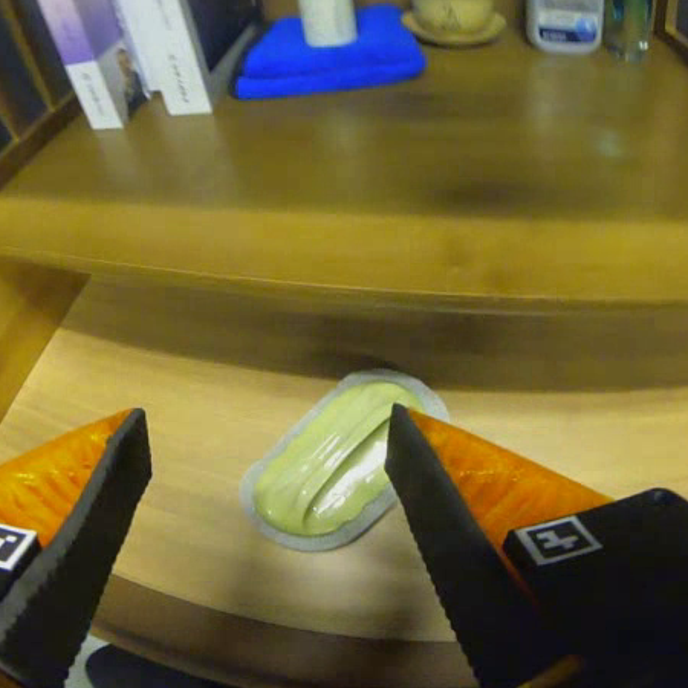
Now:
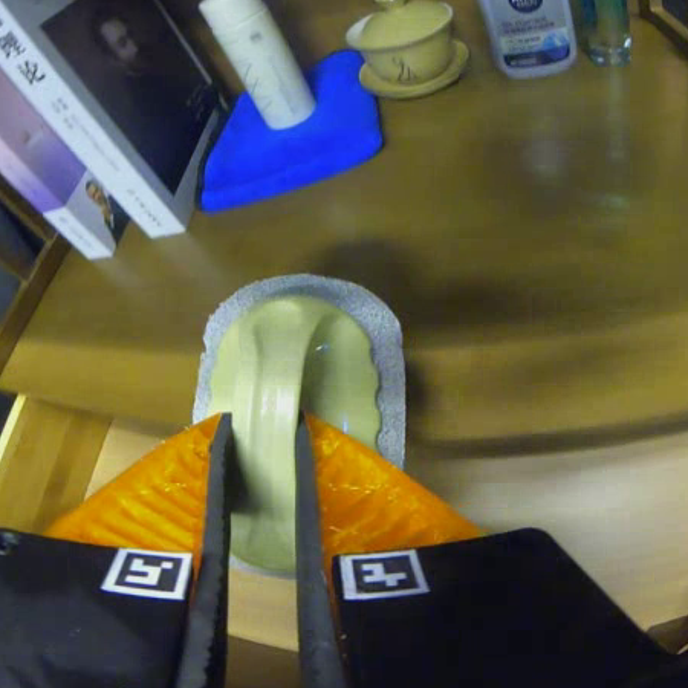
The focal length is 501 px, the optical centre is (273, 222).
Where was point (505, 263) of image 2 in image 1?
[535, 170]
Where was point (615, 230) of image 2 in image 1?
[629, 163]
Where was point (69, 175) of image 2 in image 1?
[107, 36]
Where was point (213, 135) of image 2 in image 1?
[253, 38]
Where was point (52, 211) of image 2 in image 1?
[79, 65]
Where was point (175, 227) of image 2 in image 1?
[201, 105]
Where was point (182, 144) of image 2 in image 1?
[224, 37]
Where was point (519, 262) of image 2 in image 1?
[547, 171]
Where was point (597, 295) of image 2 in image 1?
[618, 205]
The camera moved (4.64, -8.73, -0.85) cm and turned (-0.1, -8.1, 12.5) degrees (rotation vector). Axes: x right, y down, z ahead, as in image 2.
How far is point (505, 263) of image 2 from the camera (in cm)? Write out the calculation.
Match in image 1: (535, 170)
Lens distortion: too large to triangulate
Depth by eye ~ 22.5 cm
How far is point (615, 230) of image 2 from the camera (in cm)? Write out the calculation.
Match in image 1: (629, 163)
Lens distortion: too large to triangulate
Depth by eye ~ 20.5 cm
